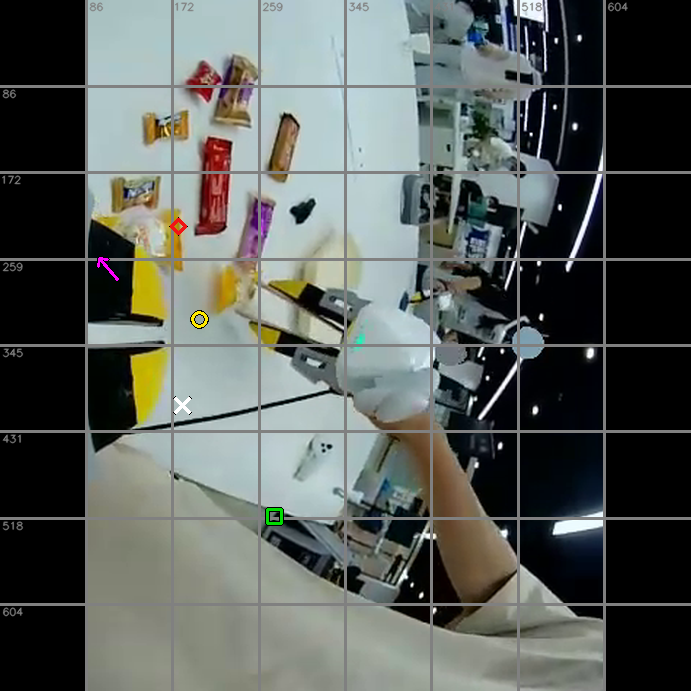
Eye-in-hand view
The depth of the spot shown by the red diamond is 21.5 centimetres.
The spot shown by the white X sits 30.2 centimetres from the camera.
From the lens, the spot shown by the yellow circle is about 29.3 centimetres away.
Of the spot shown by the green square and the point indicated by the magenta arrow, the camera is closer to the point indicated by the magenta arrow.
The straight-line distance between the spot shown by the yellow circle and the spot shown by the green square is 319.2 centimetres.
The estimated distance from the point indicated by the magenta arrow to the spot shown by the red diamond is 19.2 centimetres.
